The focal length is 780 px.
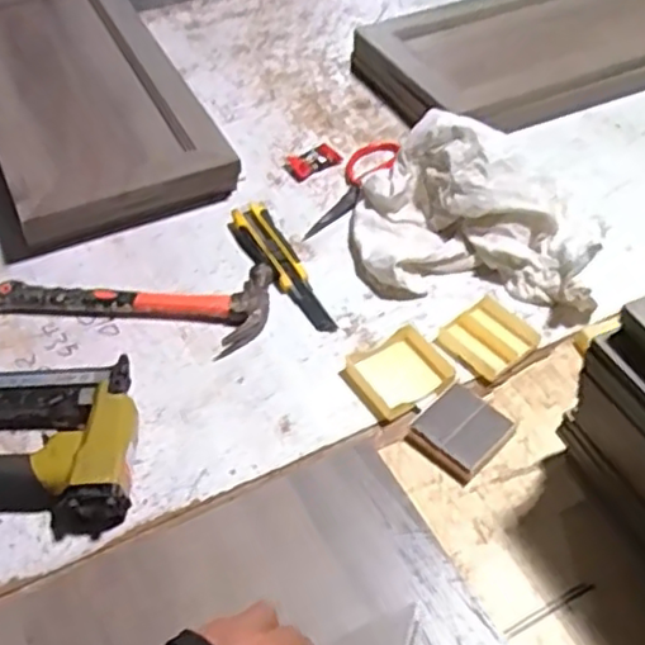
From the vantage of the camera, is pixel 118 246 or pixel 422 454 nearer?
pixel 422 454

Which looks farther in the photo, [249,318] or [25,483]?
[249,318]

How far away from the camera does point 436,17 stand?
1.028m

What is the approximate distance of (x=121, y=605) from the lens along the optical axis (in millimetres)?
568

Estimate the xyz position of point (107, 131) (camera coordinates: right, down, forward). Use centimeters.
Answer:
(-24.0, -21.3, 86.3)

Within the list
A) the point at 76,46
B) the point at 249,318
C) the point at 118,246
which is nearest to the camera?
the point at 249,318

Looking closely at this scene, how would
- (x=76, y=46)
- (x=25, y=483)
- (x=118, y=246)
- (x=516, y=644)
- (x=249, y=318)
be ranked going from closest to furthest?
(x=516, y=644)
(x=25, y=483)
(x=249, y=318)
(x=118, y=246)
(x=76, y=46)

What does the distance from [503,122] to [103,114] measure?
0.474m

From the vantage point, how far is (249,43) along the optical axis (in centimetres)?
108.2

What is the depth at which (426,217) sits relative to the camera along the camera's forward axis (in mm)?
828

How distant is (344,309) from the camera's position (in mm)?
757

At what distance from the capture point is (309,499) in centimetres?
61.8

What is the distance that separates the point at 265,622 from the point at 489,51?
76.5cm

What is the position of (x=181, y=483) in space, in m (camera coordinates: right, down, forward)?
(-0.113, 0.129, 0.627)

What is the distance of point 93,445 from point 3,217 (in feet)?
1.053

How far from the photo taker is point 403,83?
0.995m

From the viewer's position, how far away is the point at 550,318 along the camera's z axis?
74.9cm

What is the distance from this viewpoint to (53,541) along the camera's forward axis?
0.592 m

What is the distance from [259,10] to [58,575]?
862 mm

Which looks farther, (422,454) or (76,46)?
(76,46)

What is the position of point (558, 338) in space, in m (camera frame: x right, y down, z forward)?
(0.223, 0.015, 0.739)

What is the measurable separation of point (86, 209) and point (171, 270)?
10.3cm

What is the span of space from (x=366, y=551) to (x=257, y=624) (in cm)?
11.9
